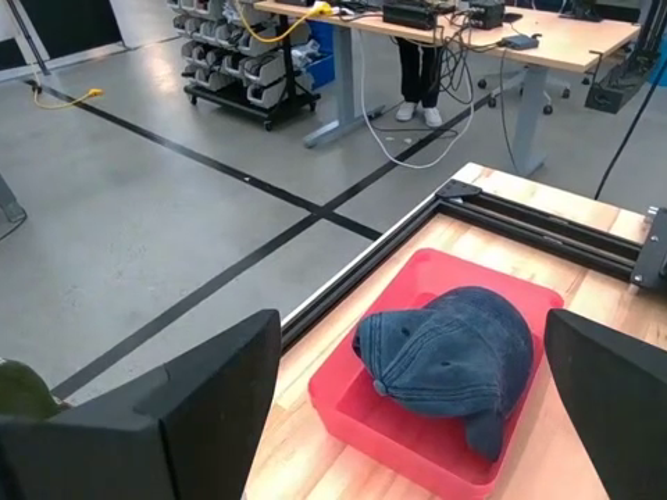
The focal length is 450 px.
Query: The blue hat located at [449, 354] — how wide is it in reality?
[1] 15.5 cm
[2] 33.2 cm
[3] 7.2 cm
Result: 1
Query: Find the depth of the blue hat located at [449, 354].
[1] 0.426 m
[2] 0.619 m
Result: 1
